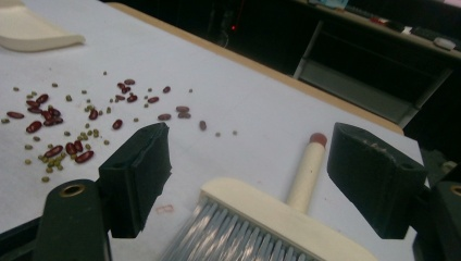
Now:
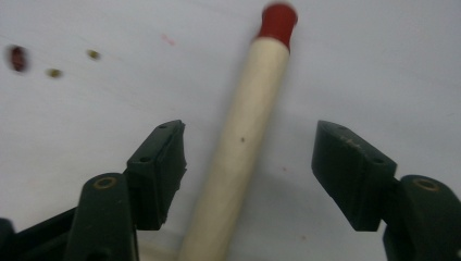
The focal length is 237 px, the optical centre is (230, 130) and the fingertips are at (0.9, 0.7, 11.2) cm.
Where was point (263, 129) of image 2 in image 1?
[317, 172]
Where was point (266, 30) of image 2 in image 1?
[314, 140]
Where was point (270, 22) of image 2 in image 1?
[316, 138]
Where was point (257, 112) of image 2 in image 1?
[314, 166]
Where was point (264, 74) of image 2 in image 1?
[316, 154]
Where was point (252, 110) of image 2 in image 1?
[312, 164]
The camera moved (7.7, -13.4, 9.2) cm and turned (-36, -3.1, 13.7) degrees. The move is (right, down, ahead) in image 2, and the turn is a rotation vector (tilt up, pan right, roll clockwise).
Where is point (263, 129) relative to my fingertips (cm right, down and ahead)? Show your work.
In image 1: (317, 172)
Lens distortion: small
With the camera's turn undone = (317, 172) rotated by (36, 3.1, -13.7) degrees = (333, -14)
Shift in y = -14 - 129 = -143 px
Pixels from centre = -14 - 130 = -144 px
Depth = (focal length * move down - pixels from centre * move ahead) / shift = (237 * (-13.4) - (-144) * 9.2) / (-143) = (-3175.8 - (-1324.8)) / (-143) = -1851 / (-143) = 12.9 cm
Right of the camera = (x - centre x) * depth / focal length = (263 - 230) * 12.9 / 237 = 1.8 cm
Down from the camera = (y - centre y) * depth / focal length = (129 - 130) * 12.9 / 237 = -0.1 cm
Offset = (right, down, depth) - fingertips = (1.8, -0.1, 12.9) - (0.9, 0.7, 11.2) = (0.9, -0.8, 1.7) cm
Between the fingers? no
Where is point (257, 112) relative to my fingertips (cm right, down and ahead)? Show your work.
In image 1: (314, 166)
Lens distortion: small
With the camera's turn undone = (314, 166) rotated by (36, 3.1, -13.7) degrees = (330, -21)
Shift in y = -21 - 112 = -133 px
Pixels from centre = -21 - 130 = -151 px
Depth = (focal length * move down - pixels from centre * move ahead) / shift = (237 * (-13.4) - (-151) * 9.2) / (-133) = (-3175.8 - (-1389.2)) / (-133) = -1786.6 / (-133) = 13.4 cm
Right of the camera = (x - centre x) * depth / focal length = (257 - 230) * 13.4 / 237 = 1.5 cm
Down from the camera = (y - centre y) * depth / focal length = (112 - 130) * 13.4 / 237 = -1.0 cm
Offset = (right, down, depth) - fingertips = (1.5, -1.0, 13.4) - (0.9, 0.7, 11.2) = (0.6, -1.7, 2.2) cm
Between the fingers? no
